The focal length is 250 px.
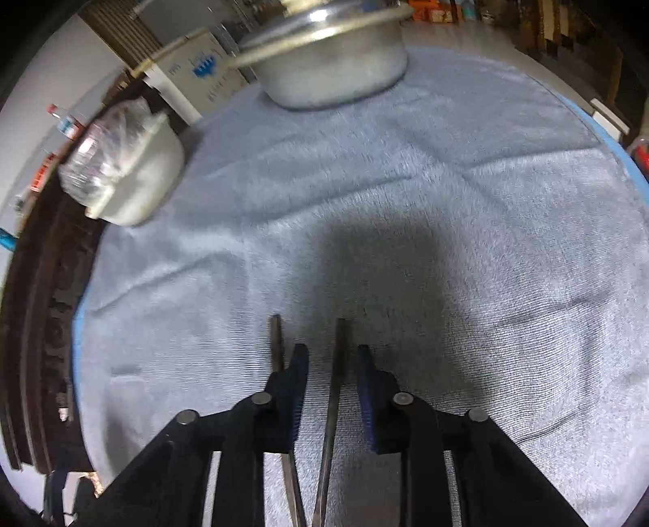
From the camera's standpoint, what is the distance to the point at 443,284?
12.2 centimetres

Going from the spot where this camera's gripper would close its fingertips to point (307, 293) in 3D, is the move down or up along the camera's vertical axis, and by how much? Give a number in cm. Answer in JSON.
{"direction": "up", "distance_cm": 3.2}

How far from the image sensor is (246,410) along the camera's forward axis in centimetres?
7.1

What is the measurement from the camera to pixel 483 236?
0.122m

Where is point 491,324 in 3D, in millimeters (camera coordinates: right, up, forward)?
(82, -20, 106)

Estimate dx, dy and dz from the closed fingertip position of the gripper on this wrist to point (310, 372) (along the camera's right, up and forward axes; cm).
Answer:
(-1.1, -1.1, 0.1)

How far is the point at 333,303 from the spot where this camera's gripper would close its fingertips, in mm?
29

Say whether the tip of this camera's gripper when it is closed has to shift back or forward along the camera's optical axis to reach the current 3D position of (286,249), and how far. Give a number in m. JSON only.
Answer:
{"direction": "forward", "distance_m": 0.033}

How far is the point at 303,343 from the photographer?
13.7 cm

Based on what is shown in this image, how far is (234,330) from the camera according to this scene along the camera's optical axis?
156mm

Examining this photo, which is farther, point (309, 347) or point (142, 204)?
point (142, 204)

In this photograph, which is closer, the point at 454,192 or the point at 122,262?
the point at 454,192

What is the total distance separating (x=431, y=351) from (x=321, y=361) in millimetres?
58

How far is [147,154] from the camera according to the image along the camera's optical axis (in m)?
0.210

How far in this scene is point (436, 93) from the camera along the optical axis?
0.571 ft

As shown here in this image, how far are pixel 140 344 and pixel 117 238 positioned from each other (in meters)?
0.236

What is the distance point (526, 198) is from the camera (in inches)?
4.61

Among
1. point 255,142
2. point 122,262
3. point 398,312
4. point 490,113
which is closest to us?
point 398,312

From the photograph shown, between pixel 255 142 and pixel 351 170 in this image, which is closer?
pixel 351 170

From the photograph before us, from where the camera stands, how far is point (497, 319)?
0.106 meters

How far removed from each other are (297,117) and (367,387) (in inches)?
10.31

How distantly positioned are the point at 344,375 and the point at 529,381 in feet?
0.327

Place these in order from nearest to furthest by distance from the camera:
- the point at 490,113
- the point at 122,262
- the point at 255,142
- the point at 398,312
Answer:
the point at 398,312 → the point at 490,113 → the point at 255,142 → the point at 122,262

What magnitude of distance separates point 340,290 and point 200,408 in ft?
0.426

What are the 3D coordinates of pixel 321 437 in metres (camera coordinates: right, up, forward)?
(-0.004, -0.081, 0.116)

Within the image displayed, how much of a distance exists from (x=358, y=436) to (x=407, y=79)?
327 mm

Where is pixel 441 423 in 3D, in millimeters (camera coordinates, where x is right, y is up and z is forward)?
(37, -45, 66)
